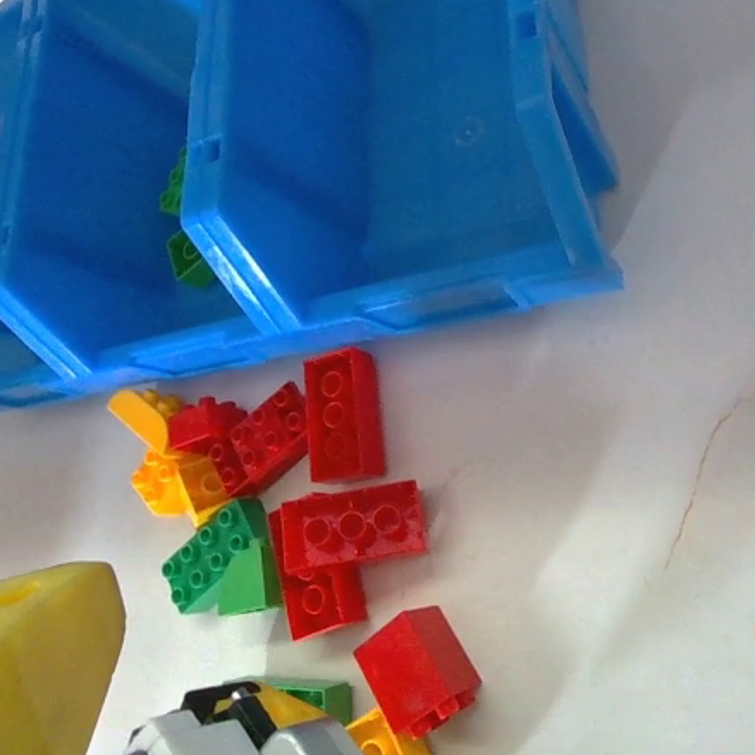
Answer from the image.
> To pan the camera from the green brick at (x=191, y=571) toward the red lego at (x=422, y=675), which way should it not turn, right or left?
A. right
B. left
B.
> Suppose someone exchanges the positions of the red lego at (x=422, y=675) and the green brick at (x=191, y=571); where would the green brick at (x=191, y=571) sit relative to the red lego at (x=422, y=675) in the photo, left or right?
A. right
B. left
A.
